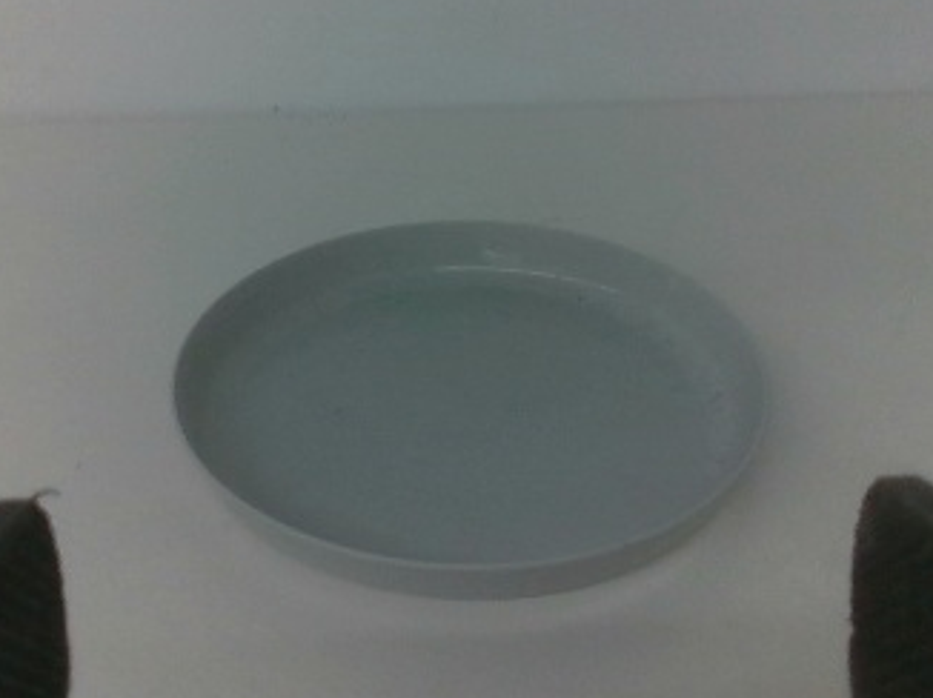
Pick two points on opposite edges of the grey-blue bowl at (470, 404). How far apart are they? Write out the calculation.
Actual size ≈ 18.1 cm
Edges: (176, 409), (759, 409)
Size in the image = 759 − 176 = 583 px
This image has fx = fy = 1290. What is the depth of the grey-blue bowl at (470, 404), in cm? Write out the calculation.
Distance from the camera = focal length × actual size / size in the image = 1290 × 18.1 / 583 = 40.0 cm
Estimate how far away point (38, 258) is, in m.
0.508
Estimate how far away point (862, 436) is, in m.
0.405
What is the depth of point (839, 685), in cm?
32.0
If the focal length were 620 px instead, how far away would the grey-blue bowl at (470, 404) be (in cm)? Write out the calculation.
Distance from the camera = focal length × actual size / size in the image = 620 × 18.1 / 583 = 19.2 cm
